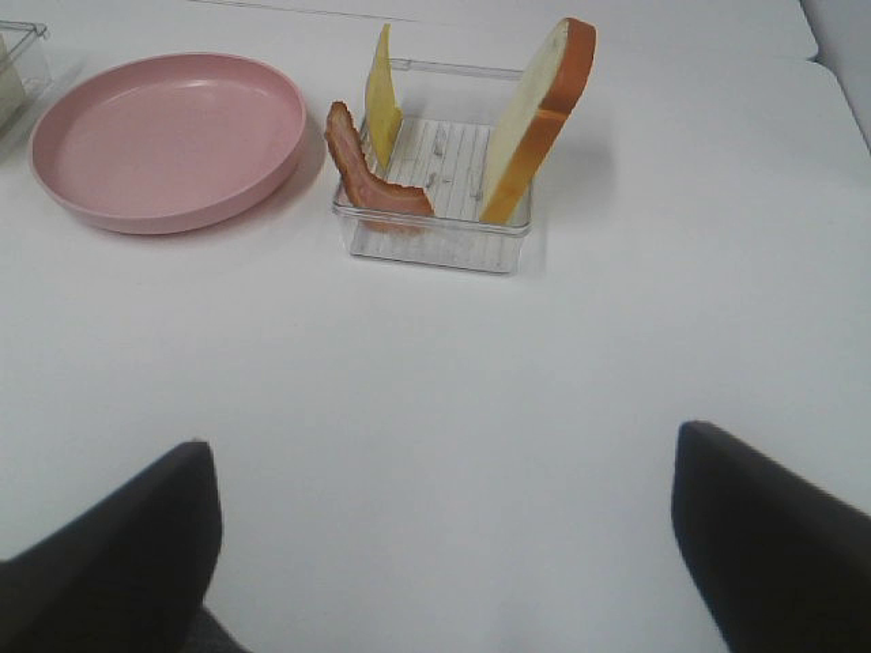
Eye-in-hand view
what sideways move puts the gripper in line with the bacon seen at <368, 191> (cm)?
I'd say 3.9 cm left.

